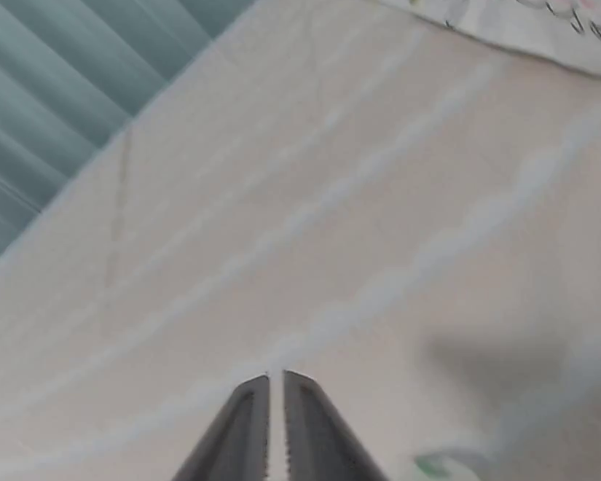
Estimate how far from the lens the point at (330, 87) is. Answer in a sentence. The camera is 30.1 cm from the point at (330, 87).
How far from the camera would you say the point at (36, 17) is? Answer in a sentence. Its depth is about 86.3 cm.
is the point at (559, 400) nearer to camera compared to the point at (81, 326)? yes
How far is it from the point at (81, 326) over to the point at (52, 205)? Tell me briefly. About 80.1 cm apart.
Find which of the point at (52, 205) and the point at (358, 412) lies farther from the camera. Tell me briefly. Farther: the point at (52, 205)
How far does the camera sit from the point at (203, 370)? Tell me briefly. Roughly 21.5 cm.
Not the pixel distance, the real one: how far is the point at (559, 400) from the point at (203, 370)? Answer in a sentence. That's roughly 17.8 cm.
